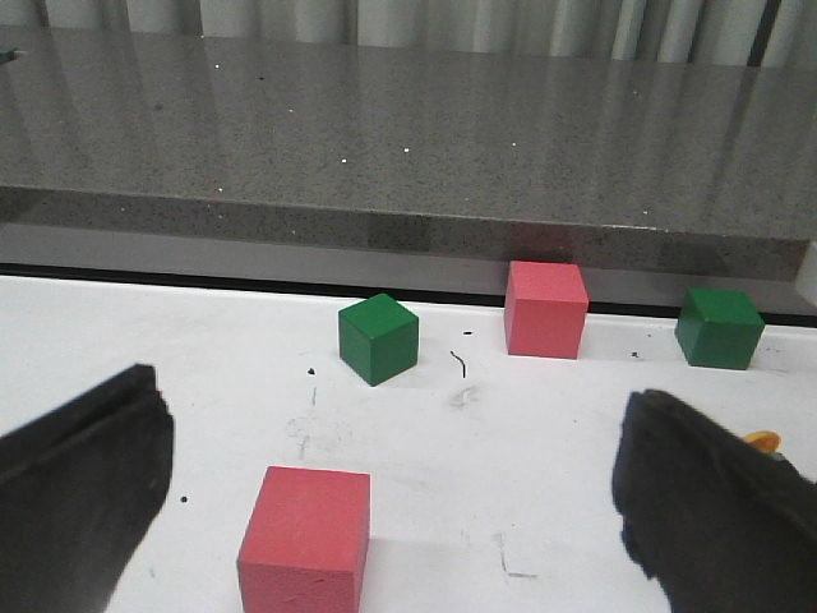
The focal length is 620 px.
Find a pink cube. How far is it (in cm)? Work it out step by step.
Pixel: (545, 299)
Endpoints: (543, 355), (549, 263)
Size in pixels = sqrt((549 - 543)**2 + (355 - 263)**2) = 92 px
Real size ~ 8.0 cm
Distance = focal length * real size / size in pixels = 620 * 8.0 / 92 = 53.9 cm
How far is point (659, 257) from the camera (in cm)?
55.9
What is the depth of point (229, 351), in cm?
53.1
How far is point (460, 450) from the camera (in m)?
0.45
